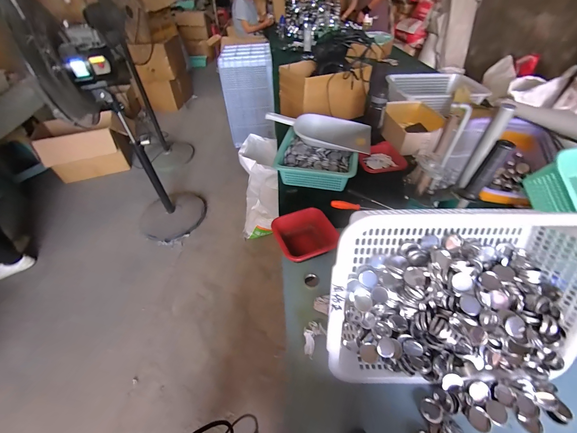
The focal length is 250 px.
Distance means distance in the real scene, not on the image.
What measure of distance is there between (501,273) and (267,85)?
1.996 meters

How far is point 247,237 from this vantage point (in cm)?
158.7

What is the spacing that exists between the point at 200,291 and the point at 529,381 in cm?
124.9

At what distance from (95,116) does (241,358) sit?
4.380 feet

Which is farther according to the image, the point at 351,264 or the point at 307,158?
the point at 307,158

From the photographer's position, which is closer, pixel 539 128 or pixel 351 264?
pixel 351 264

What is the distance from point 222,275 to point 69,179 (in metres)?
1.516

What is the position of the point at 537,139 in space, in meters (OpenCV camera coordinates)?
(0.833, -0.257, 0.845)

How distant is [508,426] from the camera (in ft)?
1.408

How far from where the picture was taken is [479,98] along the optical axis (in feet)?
4.025

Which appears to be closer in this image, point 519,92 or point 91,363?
point 91,363

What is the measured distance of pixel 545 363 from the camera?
452mm

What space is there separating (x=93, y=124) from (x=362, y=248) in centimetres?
138.3

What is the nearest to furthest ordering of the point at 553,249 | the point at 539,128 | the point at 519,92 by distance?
the point at 553,249, the point at 539,128, the point at 519,92

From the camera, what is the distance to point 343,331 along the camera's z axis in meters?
0.518

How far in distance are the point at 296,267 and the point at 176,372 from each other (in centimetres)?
84.1

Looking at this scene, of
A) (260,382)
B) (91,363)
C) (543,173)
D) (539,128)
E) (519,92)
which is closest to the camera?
(543,173)

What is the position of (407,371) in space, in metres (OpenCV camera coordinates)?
(0.220, 0.287, 0.468)

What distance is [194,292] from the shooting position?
4.313 feet

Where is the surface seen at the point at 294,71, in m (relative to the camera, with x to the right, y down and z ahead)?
(0.027, -0.688, 1.203)

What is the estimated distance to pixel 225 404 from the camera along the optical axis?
1010 millimetres

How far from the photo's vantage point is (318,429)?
450mm

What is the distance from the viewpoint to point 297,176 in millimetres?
862
